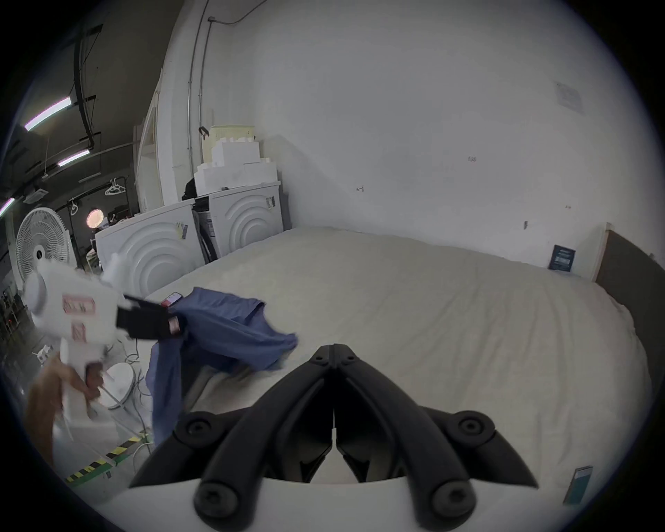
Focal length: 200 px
**Question:** Quick sanity check: the spot at pixel [195, 289] more than 1500 millimetres out from the camera? Write 1 for yes and 0 for no.
**Answer:** 0

**Question:** The spot at pixel [270, 329] is how far from the camera?
**Answer:** 452 millimetres

**Question:** the camera and the spot at pixel [354, 197] less than 1600 millimetres apart? Write 1 for yes and 0 for no.
**Answer:** 1

**Question:** what's the real distance the spot at pixel [298, 165] to the spot at pixel [254, 203]
**Answer:** 444 millimetres

**Question:** From where the camera sits, does the spot at pixel [254, 203] lie nearer than the spot at pixel [261, 296]? Write 1 for yes and 0 for no.
**Answer:** 0

**Question:** Is the spot at pixel [184, 247] nearer to the point the photo was taken from than the spot at pixel [298, 165]? Write 1 for yes and 0 for no.
**Answer:** 1

**Question:** I want to know how far the spot at pixel [195, 289] is from the spot at pixel [261, 296].
**Answer:** 311 millimetres

